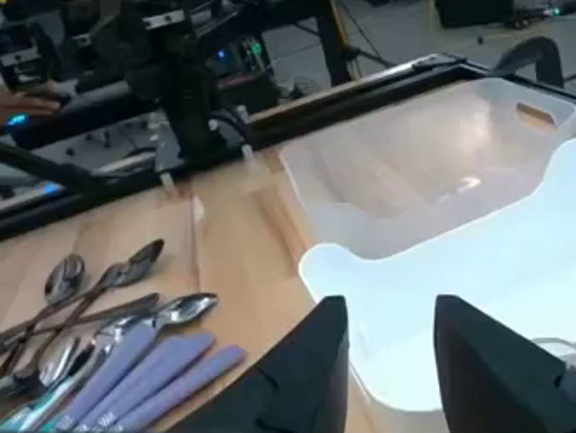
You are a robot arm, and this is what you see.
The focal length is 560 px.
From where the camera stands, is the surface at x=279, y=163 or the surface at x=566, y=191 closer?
surface at x=566, y=191

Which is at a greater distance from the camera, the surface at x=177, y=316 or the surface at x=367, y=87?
surface at x=367, y=87

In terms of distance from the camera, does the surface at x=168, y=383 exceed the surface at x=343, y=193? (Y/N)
N.

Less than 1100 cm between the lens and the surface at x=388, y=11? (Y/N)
Y.

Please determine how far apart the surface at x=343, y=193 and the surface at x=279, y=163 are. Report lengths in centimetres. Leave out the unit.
15.3

